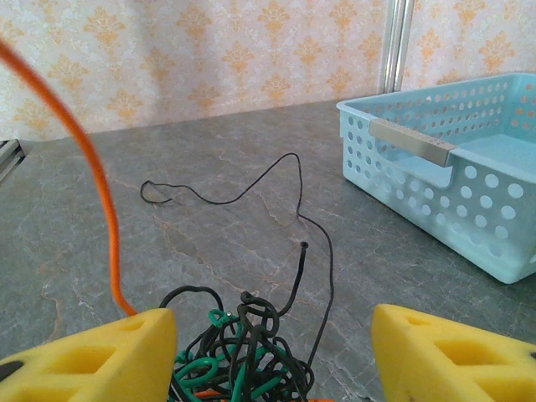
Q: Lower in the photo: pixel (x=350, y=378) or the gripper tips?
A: In the photo, pixel (x=350, y=378) appears lower than the gripper tips.
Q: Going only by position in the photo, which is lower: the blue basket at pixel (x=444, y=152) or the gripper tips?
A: The gripper tips are lower in the photo.
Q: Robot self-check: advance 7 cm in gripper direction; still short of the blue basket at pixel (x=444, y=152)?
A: yep
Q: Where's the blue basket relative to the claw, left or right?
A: Should be right.
